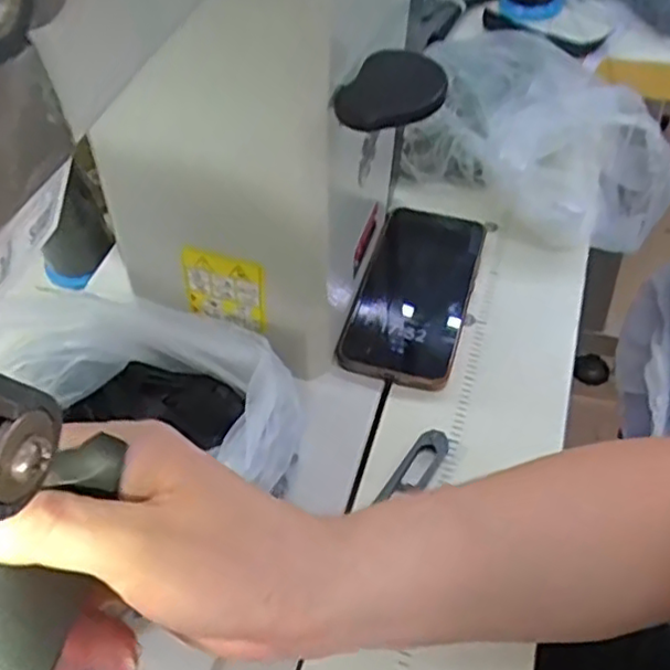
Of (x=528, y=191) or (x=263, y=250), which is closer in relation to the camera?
(x=263, y=250)

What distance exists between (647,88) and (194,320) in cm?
52.2

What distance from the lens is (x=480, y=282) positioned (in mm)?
525

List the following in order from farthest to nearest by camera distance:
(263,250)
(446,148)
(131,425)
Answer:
(446,148) → (263,250) → (131,425)

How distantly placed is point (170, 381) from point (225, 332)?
0.164 feet

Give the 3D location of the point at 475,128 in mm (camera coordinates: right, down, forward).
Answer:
(110, -161, 563)

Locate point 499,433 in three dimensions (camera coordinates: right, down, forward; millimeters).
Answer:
(100, 60, 440)

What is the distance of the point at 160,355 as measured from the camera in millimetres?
442

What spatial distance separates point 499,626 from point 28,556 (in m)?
0.182

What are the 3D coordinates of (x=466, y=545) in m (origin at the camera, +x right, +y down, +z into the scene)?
(0.049, 0.079, 0.268)

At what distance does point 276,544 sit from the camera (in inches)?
8.82

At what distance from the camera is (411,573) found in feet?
0.811

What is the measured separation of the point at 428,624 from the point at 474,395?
0.716ft

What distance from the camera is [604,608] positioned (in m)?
0.311

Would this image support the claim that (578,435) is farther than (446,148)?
Yes

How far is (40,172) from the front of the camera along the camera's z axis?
0.440 feet

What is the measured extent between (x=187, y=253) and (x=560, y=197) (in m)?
0.291

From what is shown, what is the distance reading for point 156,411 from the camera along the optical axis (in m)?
0.440

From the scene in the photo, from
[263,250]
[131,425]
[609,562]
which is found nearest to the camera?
[131,425]

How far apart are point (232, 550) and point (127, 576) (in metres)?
0.030

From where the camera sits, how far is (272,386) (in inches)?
16.08

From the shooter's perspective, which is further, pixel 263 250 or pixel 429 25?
pixel 429 25

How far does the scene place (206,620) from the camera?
21.5cm
